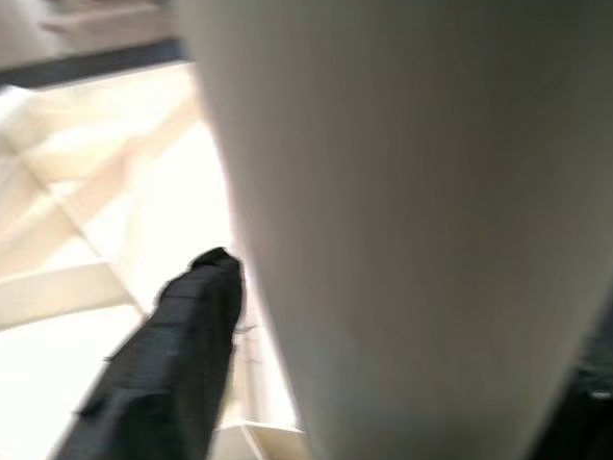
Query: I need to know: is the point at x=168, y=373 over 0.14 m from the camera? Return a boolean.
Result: False
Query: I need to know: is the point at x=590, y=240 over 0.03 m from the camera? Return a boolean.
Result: True
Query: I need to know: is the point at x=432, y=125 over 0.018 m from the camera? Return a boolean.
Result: True
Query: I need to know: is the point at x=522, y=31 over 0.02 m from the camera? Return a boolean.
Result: True
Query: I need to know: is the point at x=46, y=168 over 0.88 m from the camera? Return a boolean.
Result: False
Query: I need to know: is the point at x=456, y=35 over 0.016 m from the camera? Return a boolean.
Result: True
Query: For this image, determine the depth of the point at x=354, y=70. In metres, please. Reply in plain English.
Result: From the lens, the point at x=354, y=70 is about 0.040 m away.
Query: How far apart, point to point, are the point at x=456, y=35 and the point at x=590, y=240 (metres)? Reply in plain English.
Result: A string stretched from the point at x=456, y=35 to the point at x=590, y=240 would measure 0.029 m.
